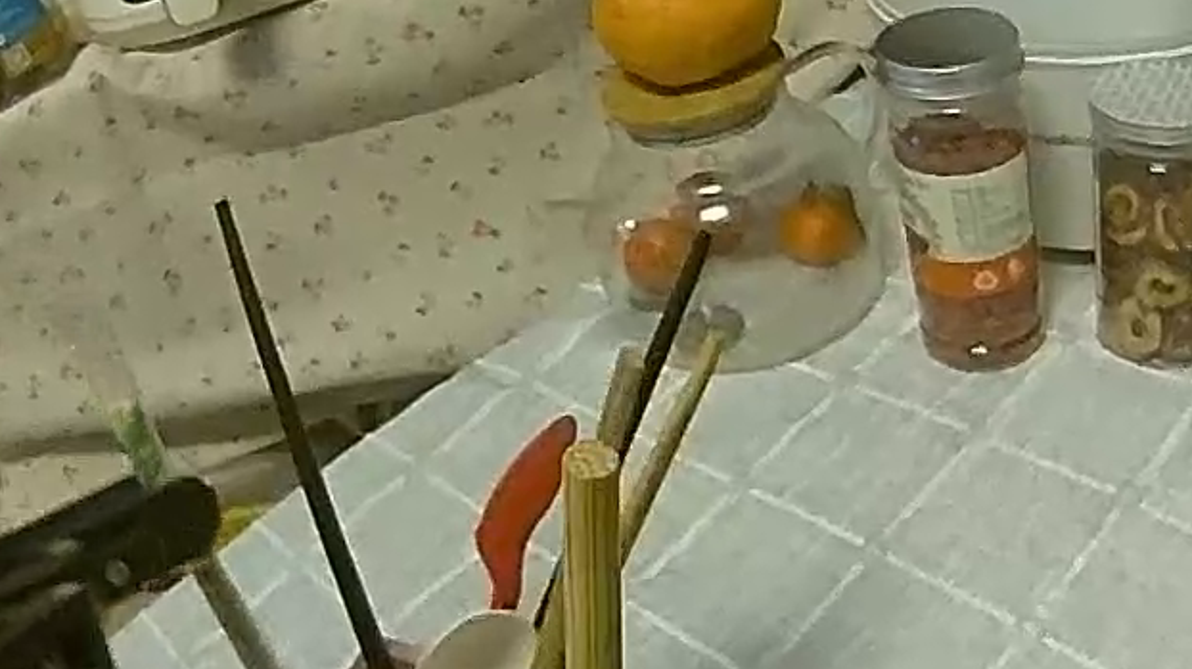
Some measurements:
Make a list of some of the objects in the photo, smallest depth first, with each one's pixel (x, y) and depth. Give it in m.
glass jar: [955, 121]; 0.424 m
glass jar: [742, 161]; 0.505 m
orange fruit: [654, 250]; 0.543 m
orange fruit: [823, 227]; 0.558 m

